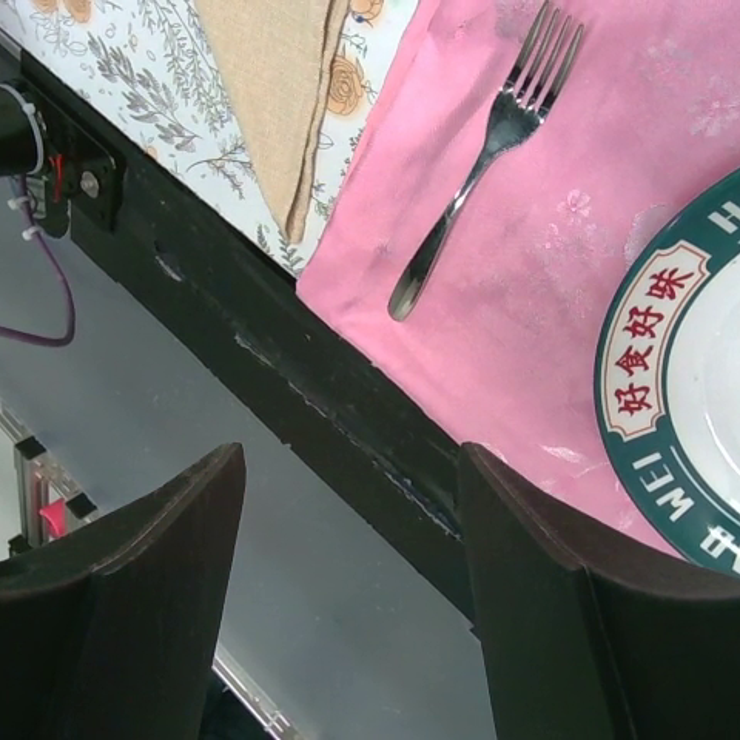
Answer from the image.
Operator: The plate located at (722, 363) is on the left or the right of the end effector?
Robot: right
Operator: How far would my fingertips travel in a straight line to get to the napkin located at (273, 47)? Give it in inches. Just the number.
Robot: 9.7
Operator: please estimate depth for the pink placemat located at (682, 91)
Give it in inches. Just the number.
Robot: 8.2
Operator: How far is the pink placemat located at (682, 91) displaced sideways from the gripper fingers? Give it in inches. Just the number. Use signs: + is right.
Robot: 4.5
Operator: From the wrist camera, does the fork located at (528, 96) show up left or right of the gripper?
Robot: right
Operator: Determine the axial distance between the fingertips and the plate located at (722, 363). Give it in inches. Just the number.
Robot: 3.0
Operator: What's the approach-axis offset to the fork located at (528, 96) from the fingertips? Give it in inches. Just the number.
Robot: 6.4
